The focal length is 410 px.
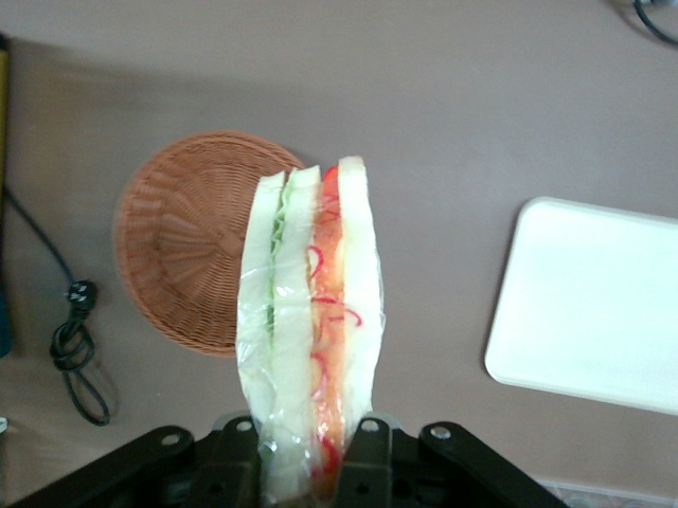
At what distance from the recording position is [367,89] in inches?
21.32

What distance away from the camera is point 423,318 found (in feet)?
1.92

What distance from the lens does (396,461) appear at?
0.10m

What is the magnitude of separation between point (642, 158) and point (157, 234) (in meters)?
0.66

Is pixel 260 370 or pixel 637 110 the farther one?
pixel 637 110

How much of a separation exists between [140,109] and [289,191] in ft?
1.68

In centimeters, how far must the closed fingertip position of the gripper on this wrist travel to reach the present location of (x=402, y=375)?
46.2

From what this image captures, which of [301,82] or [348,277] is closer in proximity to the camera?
[348,277]

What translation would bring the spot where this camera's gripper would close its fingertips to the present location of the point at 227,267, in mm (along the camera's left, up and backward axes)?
(148, 42, -409)

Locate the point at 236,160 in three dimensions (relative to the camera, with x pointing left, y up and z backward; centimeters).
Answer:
(13.8, 13.1, -54.0)

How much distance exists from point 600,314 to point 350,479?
605mm

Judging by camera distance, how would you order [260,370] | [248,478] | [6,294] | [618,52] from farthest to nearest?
1. [6,294]
2. [618,52]
3. [260,370]
4. [248,478]

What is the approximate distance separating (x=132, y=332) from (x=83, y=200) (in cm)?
20.2

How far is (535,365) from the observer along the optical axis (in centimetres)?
58.7

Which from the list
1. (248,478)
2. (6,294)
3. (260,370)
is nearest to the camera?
(248,478)

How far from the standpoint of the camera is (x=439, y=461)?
102 mm

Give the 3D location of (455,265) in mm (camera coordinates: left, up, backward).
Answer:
(-157, -8, -573)

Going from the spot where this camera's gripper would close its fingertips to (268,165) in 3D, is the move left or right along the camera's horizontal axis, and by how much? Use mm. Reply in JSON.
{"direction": "left", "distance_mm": 83}

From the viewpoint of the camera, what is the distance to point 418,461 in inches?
4.23

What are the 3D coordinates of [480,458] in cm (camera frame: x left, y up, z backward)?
(-3.4, -4.9, -10.0)

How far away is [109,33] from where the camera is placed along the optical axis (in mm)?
543

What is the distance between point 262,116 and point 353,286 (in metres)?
0.48

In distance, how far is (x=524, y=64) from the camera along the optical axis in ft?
1.74

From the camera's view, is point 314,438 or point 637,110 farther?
point 637,110

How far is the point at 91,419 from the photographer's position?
0.62 metres

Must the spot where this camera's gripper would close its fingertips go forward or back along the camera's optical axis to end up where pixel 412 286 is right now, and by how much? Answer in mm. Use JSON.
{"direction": "forward", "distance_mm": 416}

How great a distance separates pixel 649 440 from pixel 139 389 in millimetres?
762
